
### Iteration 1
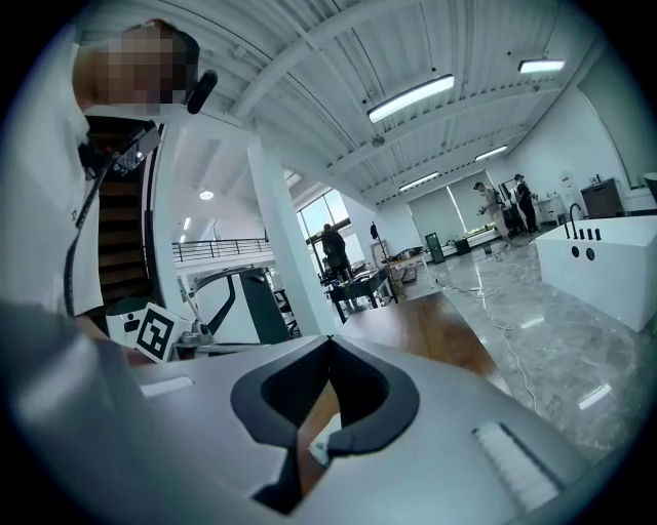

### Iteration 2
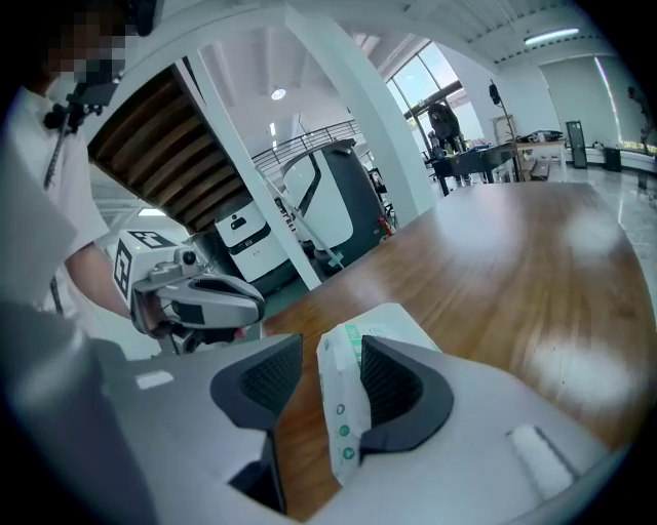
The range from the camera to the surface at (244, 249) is 1.51 meters.
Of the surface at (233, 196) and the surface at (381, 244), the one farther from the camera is the surface at (233, 196).
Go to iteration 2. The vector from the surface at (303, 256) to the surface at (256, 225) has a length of 0.82 meters.
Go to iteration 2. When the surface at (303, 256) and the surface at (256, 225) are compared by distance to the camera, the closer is the surface at (303, 256).
